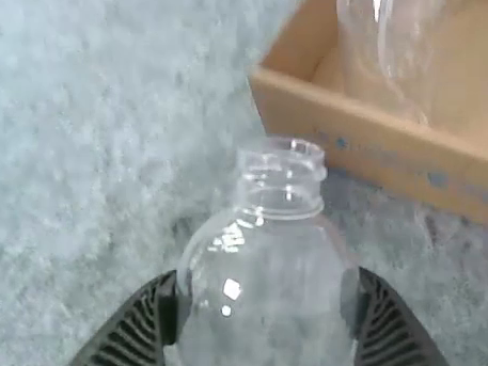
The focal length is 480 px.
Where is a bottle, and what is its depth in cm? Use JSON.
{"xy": [269, 271], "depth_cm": 12.1}
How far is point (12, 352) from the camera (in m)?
0.253
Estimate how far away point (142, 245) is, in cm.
25.9
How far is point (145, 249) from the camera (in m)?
0.258
